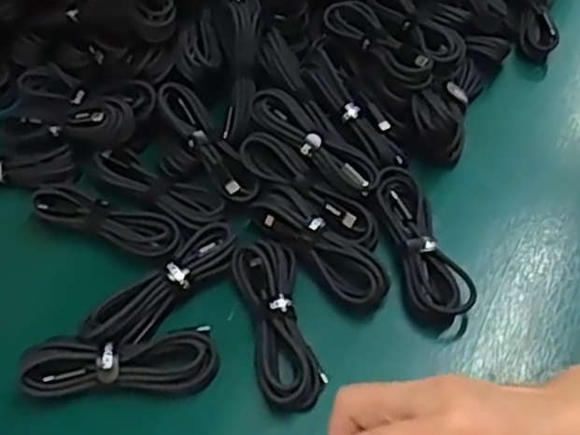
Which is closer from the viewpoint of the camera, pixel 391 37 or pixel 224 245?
pixel 224 245

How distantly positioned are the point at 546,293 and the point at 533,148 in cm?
12.7

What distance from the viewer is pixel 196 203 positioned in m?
0.51

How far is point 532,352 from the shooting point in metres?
0.44

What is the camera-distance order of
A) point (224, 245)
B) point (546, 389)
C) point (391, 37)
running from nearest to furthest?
point (546, 389), point (224, 245), point (391, 37)

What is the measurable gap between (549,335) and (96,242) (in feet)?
1.01

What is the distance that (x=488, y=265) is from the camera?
0.47 m

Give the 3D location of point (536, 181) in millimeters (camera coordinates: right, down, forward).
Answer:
(183, -27, 513)

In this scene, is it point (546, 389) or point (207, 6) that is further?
point (207, 6)

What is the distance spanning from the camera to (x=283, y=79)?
0.53 meters

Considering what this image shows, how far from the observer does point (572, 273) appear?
46.5cm

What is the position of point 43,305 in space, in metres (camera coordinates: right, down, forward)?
(-0.158, 0.056, 0.484)

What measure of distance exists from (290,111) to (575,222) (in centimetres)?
21.6

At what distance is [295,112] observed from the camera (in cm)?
50.5

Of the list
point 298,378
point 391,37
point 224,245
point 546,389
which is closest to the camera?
point 546,389

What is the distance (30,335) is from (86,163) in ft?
0.43

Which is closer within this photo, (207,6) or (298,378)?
(298,378)

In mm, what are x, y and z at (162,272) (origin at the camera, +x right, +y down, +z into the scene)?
(-79, 33, 464)

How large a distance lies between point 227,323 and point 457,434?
18.8 cm

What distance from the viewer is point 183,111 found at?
1.756ft

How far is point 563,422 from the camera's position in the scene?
0.33 m

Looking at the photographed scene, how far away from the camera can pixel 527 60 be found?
0.58 metres

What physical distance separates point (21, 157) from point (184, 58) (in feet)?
0.47
